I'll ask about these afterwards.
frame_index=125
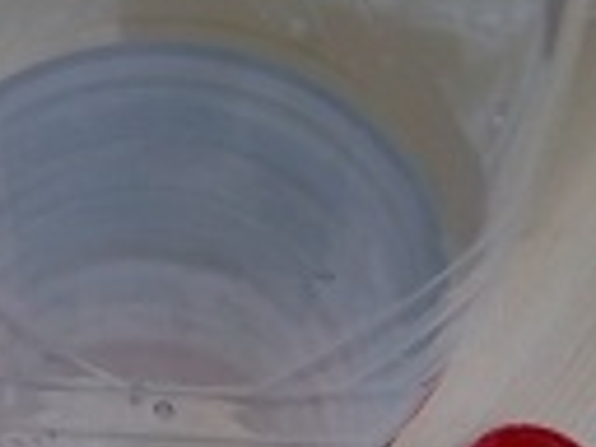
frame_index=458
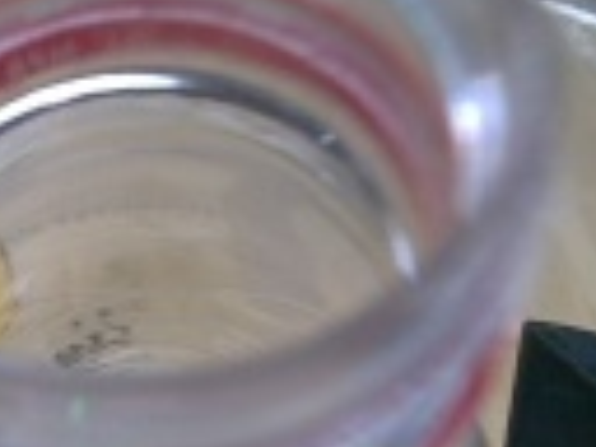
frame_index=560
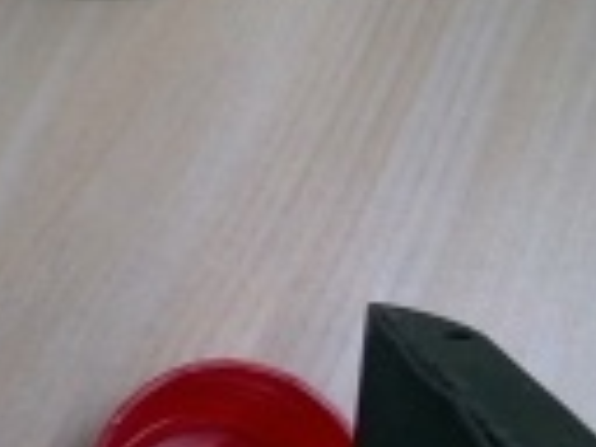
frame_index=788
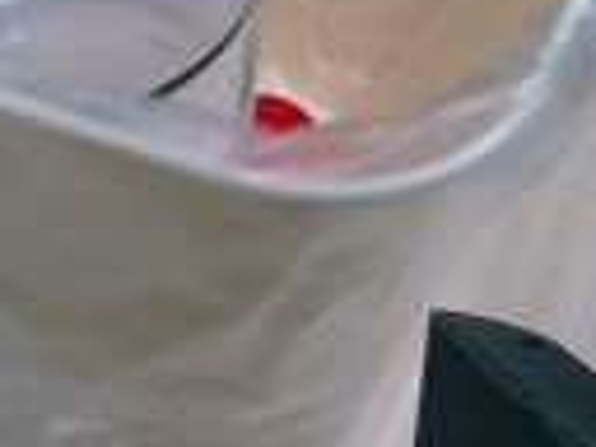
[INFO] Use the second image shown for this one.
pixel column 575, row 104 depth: 19 cm
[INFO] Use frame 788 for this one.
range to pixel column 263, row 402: 14 cm
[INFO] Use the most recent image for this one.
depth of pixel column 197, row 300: 12 cm
